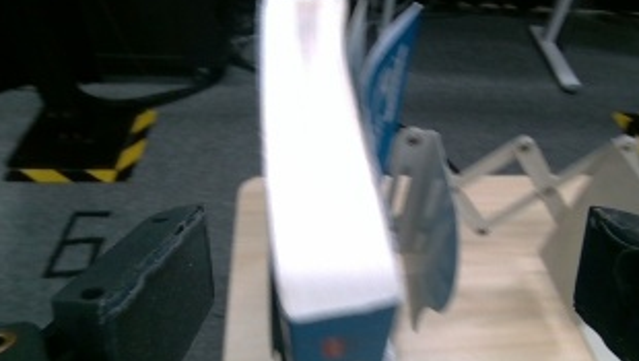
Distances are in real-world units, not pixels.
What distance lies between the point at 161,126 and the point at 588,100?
1.576 metres

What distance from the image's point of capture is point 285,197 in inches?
4.99

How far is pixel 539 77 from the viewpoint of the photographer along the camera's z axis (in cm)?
179.3

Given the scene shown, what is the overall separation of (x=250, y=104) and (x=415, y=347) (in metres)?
1.357

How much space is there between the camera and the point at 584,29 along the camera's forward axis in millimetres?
2108

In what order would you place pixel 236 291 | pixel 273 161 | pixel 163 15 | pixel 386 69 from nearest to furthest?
pixel 273 161
pixel 386 69
pixel 236 291
pixel 163 15

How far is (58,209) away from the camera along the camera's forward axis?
124.8 centimetres

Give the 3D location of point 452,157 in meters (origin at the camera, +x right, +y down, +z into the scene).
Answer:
(0.433, -0.074, 1.433)

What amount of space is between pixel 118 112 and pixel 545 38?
5.753 ft

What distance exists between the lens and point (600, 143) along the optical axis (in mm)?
1506

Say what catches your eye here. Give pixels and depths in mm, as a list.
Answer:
- blue book (330, 246): 115 mm

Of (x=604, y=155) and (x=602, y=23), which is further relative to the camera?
(x=602, y=23)

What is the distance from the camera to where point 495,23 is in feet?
6.930

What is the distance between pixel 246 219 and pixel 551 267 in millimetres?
281

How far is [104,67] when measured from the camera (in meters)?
1.595

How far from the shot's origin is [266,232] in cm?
42.3

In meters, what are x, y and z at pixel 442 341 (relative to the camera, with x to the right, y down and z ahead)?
(0.099, 0.130, 0.349)

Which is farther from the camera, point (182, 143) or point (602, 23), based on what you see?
point (602, 23)
